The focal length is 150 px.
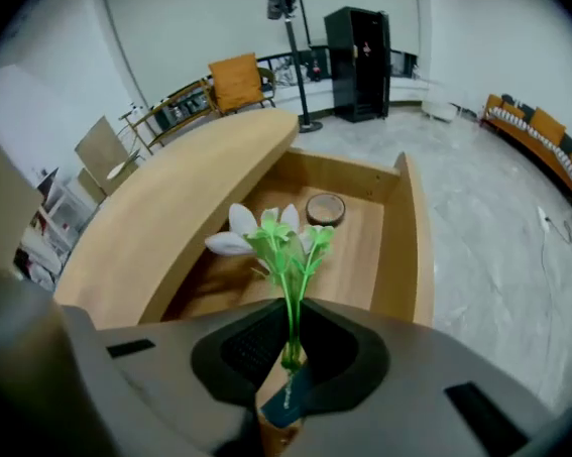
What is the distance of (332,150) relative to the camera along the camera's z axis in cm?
95.0

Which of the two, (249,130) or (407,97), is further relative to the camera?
(407,97)

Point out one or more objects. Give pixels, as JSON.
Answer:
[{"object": "open drawer", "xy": [411, 233]}, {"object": "flower", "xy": [274, 238]}]

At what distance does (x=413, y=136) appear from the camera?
2.925ft

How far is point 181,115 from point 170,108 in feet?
0.457

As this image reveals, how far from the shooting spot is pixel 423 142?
825 millimetres

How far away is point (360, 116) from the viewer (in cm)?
111.7

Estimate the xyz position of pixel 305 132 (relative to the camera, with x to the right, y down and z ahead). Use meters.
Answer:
(0.169, -0.875, 1.235)

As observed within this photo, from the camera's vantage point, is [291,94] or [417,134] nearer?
[417,134]

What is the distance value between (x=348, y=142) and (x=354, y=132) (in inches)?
8.39

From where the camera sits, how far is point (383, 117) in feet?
3.664

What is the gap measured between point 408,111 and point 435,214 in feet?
5.770

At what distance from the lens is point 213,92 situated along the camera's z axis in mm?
905

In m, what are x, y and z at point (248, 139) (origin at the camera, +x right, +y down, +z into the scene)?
(-0.052, -0.121, 0.187)

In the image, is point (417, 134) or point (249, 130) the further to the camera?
point (417, 134)

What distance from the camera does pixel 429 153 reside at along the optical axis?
741mm

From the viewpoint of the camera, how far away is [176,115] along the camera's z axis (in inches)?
45.53

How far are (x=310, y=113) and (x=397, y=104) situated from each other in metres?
1.271
